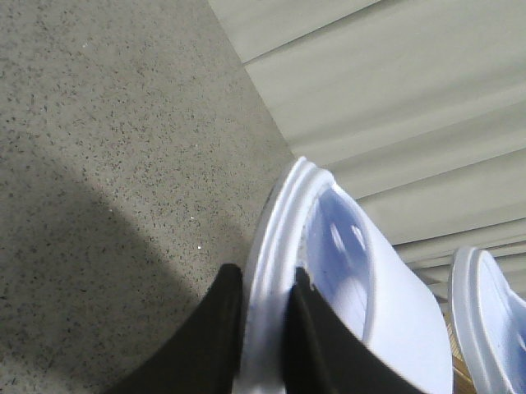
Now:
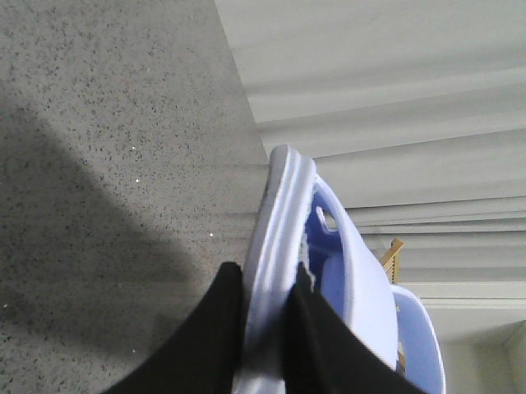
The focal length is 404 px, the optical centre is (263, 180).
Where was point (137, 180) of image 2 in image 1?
[199, 246]
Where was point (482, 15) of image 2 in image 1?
[509, 30]
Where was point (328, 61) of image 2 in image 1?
[362, 102]
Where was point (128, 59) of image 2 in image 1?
[178, 140]
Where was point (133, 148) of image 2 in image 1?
[192, 218]
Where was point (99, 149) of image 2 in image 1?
[163, 225]
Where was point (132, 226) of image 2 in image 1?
[200, 291]
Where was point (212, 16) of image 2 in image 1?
[246, 85]
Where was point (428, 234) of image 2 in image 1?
[508, 257]
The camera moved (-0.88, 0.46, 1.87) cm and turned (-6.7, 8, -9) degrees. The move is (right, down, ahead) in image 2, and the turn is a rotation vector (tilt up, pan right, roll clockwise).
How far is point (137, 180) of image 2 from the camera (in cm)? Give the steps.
Same point in image 1: (199, 246)
Lens distortion: small
With the camera's turn undone = (199, 246) rotated by (6.7, -8, 9) degrees = (135, 184)
Disparity in y = 184 - 180 = 4 px, too small to triangulate
Depth by eye ~ 34.5 cm
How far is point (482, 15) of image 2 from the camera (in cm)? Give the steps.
Same point in image 1: (509, 30)
Lens distortion: small
With the camera's turn undone = (509, 30) rotated by (6.7, -8, 9) degrees = (469, 23)
Disparity in x = 469 - 482 = -13 px
Pixels from centre = 469 - 263 = 206 px
Depth = (focal length * move right - pixels from centre * move ahead) / disparity = (404 * (-0.88) - 206 * 1.87) / (-13) = (-355.52 - 385.22) / (-13) = -740.74 / (-13) = 57.0 cm
